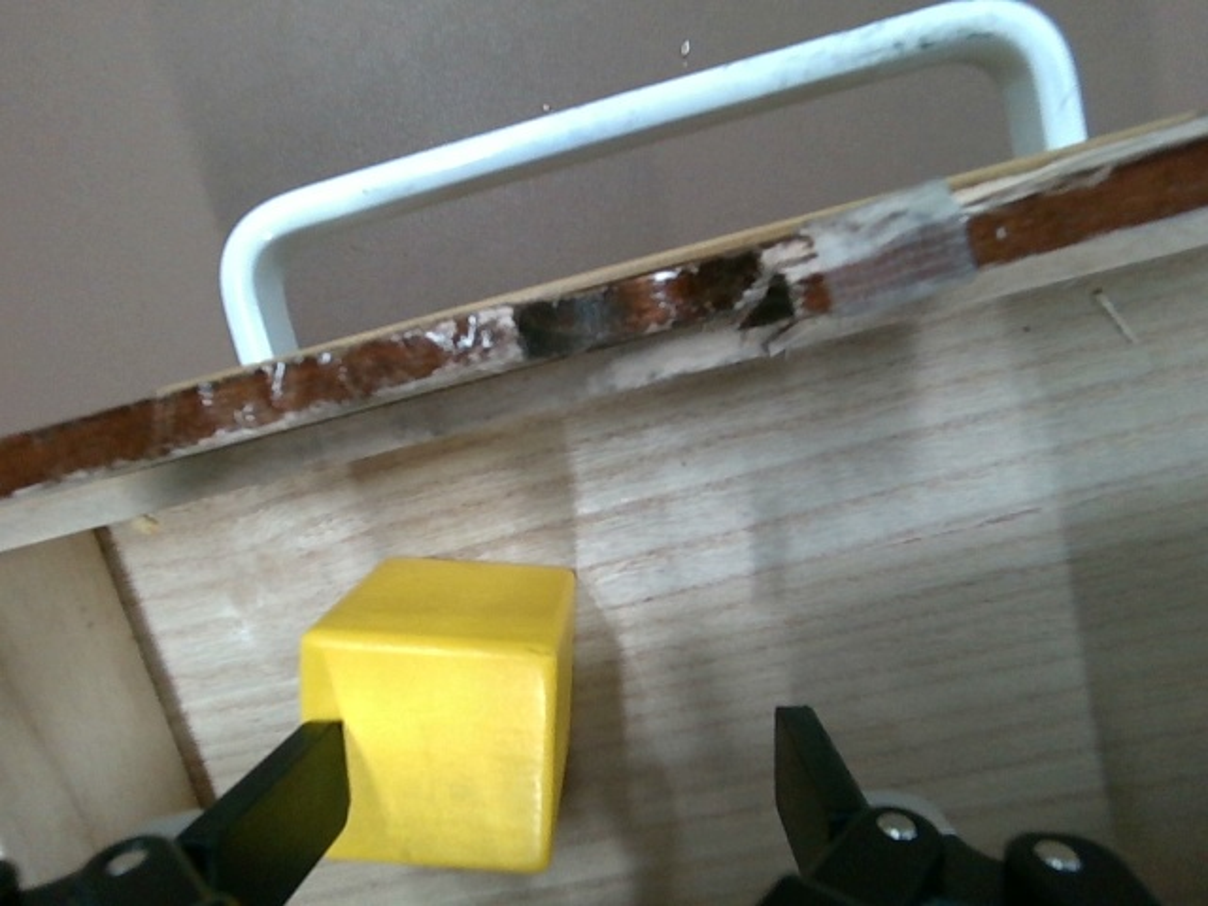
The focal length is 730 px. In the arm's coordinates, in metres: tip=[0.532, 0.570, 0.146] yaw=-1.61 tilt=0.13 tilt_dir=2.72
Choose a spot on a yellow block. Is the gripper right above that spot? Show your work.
Yellow block: pixel (444, 708)
Where the gripper would land: (560, 721)
Offset right in the picture ~ -0.020 m
Offset up in the picture ~ 0.016 m
Picture right, in the arm's axes = (cos(yaw), sin(yaw)) = (cos(-1.61), sin(-1.61)) = (-0.039, -0.999)
Picture up, in the arm's axes = (-sin(yaw), cos(yaw)) = (0.999, -0.039)
Move = offset right * picture right + offset up * picture up = -0.020 * (-0.039, -0.999) + 0.016 * (0.999, -0.039) = (0.017, 0.019) m
New position = tip + move = (0.532, 0.570) + (0.017, 0.019) = (0.549, 0.589) m
Distance to move = sqrt(0.017**2 + 0.019**2) = 0.025 m
Lined up (within 0.02 m)? 0.025 >= 0.02, so no
